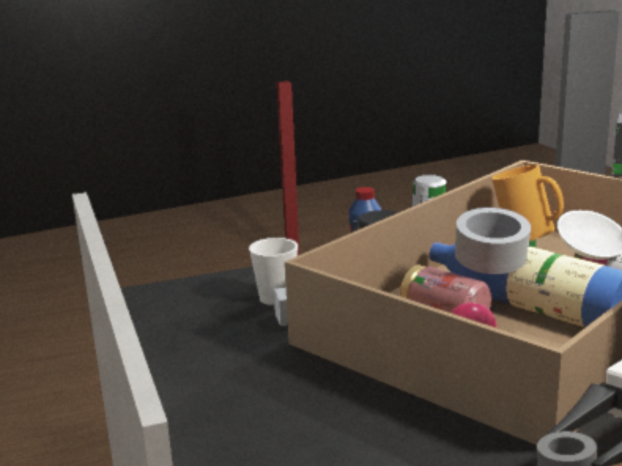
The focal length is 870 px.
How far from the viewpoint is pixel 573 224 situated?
1.327m

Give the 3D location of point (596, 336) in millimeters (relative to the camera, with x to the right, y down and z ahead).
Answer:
(312, 113, 929)

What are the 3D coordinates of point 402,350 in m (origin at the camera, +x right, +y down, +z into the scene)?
(0.110, 0.140, 1.029)

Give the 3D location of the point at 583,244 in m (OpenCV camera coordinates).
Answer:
(0.417, 0.018, 1.302)

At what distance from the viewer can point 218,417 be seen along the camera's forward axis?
1.010 meters

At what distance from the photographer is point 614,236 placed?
130.8 centimetres

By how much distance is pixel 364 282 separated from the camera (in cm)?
125.8

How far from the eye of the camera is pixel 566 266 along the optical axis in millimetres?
1160

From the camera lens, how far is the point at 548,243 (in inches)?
57.92

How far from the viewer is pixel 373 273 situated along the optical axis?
1.270 m

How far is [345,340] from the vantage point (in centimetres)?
109.4

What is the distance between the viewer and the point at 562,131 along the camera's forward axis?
2724mm
